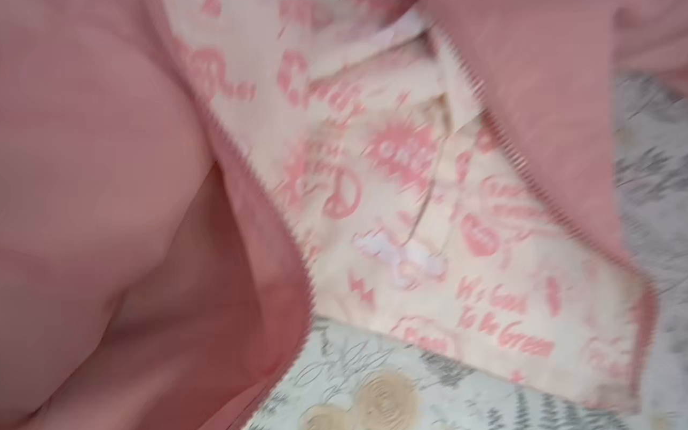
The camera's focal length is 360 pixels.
<question>Can you tell me whether point (623, 282) or point (392, 311) is closer to the camera?</question>
<answer>point (392, 311)</answer>
<question>What is the range offset of point (235, 101) behind point (72, 169), in centimeters? Leave out the unit.</question>
<answer>4.8</answer>
<question>I'd like the distance from the camera to point (89, 132). (in centimeters) Leave out the unit.</question>
<answer>14.7</answer>
